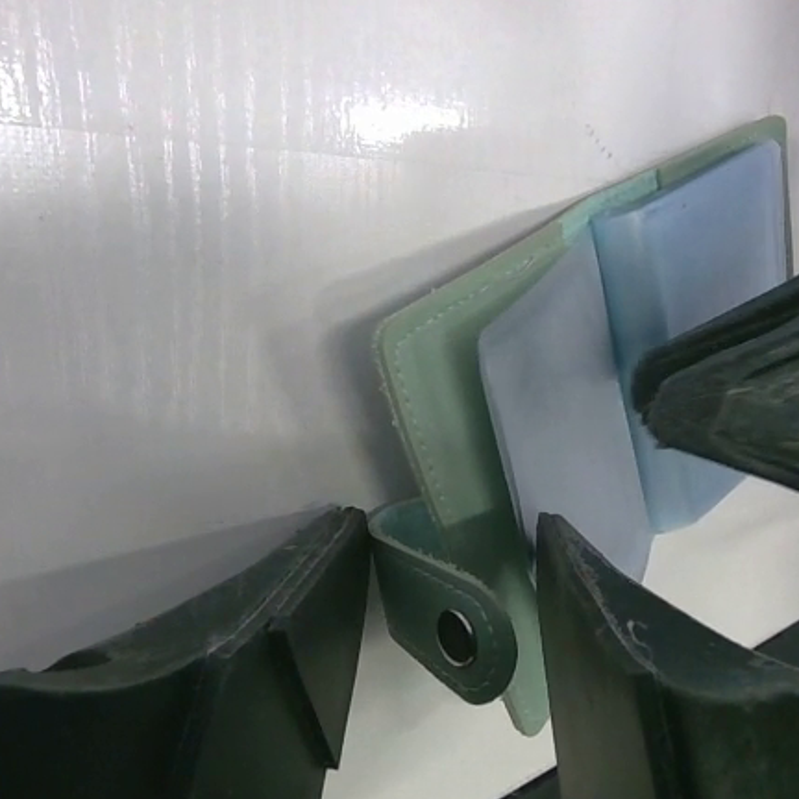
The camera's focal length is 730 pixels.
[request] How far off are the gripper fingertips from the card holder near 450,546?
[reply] Around 0.8 centimeters to the card holder near 450,546.
